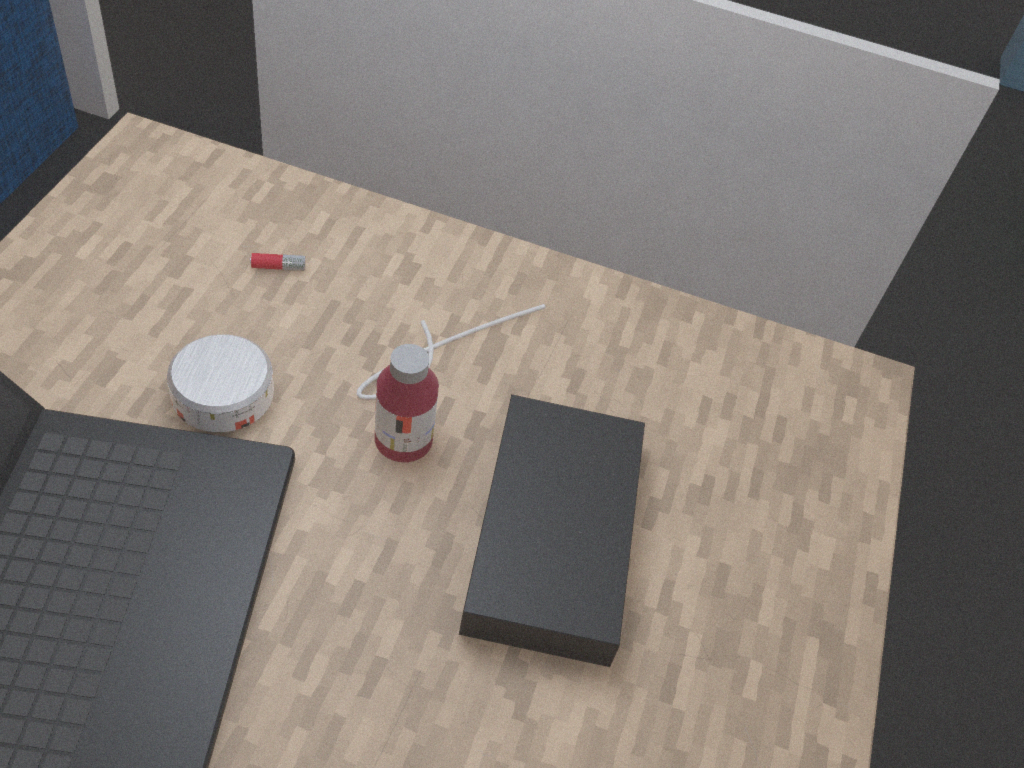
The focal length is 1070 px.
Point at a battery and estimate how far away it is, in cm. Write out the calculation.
Pixel: (278, 261)
Opposite edges: (250, 260), (305, 263)
Size in pixels = sqrt((305 - 250)**2 + (263 - 260)**2) = 55 px
Real size ~ 5.1 cm
Distance from the camera = focal length * real size / size in pixels = 1070 * 5.1 / 55 = 99.2 cm
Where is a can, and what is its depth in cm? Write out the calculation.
Pixel: (220, 383)
Opposite edges: (169, 390), (272, 376)
Size in pixels = sqrt((272 - 169)**2 + (390 - 376)**2) = 104 px
Real size ~ 8.3 cm
Distance from the camera = focal length * real size / size in pixels = 1070 * 8.3 / 104 = 85.4 cm
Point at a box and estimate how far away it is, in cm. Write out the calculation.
Pixel: (557, 533)
Opposite edges: (485, 514), (630, 545)
Size in pixels = sqrt((630 - 485)**2 + (545 - 514)**2) = 148 px
Real size ~ 11.4 cm
Distance from the camera = focal length * real size / size in pixels = 1070 * 11.4 / 148 = 82.4 cm
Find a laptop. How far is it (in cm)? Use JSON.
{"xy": [124, 583], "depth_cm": 78.5}
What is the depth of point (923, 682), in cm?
183.4
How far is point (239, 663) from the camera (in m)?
0.771
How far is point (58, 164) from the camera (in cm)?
237.4
